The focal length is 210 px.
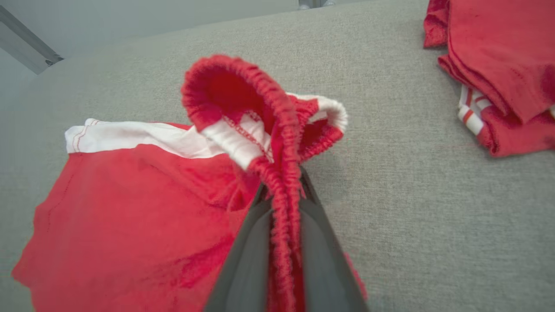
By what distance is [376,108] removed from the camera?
0.18 metres

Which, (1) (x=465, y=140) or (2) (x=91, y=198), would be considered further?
(2) (x=91, y=198)

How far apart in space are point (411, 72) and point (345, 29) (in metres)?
0.10

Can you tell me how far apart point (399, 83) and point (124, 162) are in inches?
9.95

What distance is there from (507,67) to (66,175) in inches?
14.88

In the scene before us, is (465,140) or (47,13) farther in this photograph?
(47,13)

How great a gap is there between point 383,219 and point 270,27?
10.66 inches

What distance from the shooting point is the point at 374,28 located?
0.776 ft

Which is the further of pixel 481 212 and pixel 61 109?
pixel 61 109

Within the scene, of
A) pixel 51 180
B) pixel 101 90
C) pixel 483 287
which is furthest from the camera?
pixel 101 90

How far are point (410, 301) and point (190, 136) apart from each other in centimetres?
18.2

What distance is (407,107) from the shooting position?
0.17 meters

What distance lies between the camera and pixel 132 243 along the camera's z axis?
0.504 ft

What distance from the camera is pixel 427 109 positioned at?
0.549 feet

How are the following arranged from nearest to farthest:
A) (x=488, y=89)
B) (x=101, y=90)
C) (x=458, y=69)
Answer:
(x=488, y=89)
(x=458, y=69)
(x=101, y=90)

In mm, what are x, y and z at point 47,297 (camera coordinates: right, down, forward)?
(-172, 106, 147)

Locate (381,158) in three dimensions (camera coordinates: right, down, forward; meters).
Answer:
(0.076, 0.003, 0.156)

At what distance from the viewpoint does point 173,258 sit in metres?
0.14

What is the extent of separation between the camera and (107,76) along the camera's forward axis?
31.4cm

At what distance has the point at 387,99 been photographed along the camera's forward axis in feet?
0.59

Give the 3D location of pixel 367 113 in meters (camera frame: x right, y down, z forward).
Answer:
(0.074, -0.034, 0.177)

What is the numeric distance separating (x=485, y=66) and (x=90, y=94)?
441 mm

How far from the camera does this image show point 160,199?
167mm
